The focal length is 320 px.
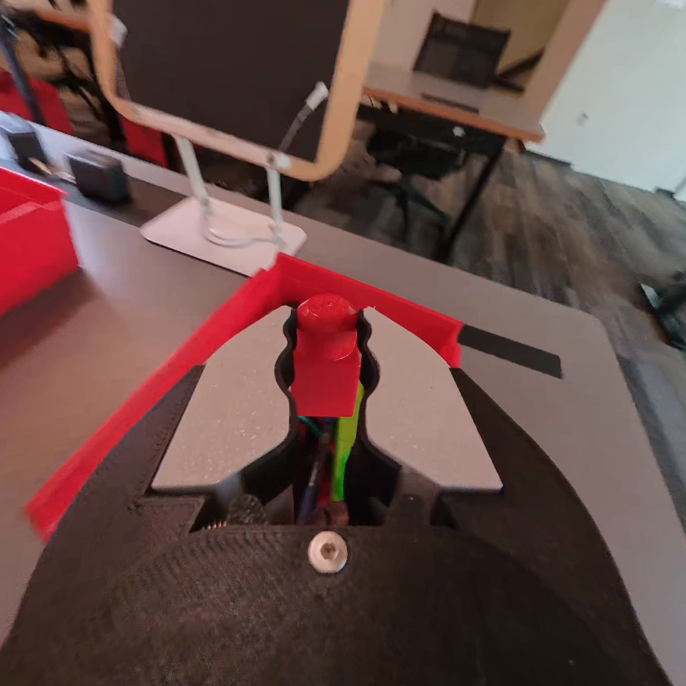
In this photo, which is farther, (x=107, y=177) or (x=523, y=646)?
(x=107, y=177)

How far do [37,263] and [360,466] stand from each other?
462mm

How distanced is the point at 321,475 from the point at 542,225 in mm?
2996

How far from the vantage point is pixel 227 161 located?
89.31 inches

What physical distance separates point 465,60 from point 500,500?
2.45 m

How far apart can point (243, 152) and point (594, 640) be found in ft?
1.47

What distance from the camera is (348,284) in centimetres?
34.3

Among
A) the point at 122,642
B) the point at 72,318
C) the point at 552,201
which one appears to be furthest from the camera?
the point at 552,201

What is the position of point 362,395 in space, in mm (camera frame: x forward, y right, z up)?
(305, 16, -49)

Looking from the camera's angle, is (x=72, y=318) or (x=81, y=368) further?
(x=72, y=318)

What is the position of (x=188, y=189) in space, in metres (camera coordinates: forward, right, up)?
(0.590, -0.300, 0.296)

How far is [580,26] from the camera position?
10.336 feet

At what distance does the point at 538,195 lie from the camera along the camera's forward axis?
3.00 m

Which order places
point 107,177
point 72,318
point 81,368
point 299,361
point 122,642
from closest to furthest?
point 122,642 → point 299,361 → point 81,368 → point 72,318 → point 107,177

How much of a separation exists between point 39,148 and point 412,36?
19.431 ft

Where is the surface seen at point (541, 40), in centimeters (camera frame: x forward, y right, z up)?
(395.8, 243.0, 375.5)

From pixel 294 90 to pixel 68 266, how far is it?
0.35m

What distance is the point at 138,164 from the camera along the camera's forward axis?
2.011ft

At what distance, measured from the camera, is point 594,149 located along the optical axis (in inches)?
142.97

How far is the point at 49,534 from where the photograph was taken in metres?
0.18

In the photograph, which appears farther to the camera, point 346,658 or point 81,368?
point 81,368

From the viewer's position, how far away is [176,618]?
43 millimetres

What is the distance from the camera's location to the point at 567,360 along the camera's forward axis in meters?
0.49
